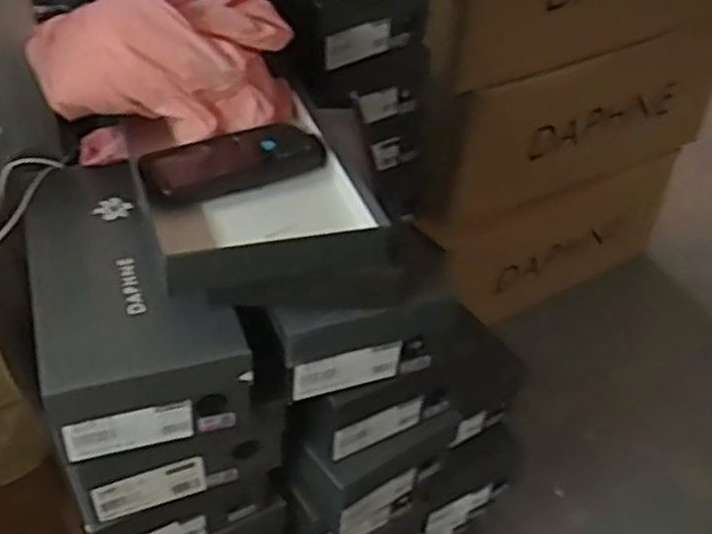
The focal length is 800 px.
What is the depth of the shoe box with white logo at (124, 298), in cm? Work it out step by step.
Endpoints: (124, 164), (124, 450)
True span: about 26.3 cm
Apparent span = 450 - 164 = 286 px
Distance from the camera = focal length * true span / apparent span = 800 * 26.3 / 286 = 73.6 cm
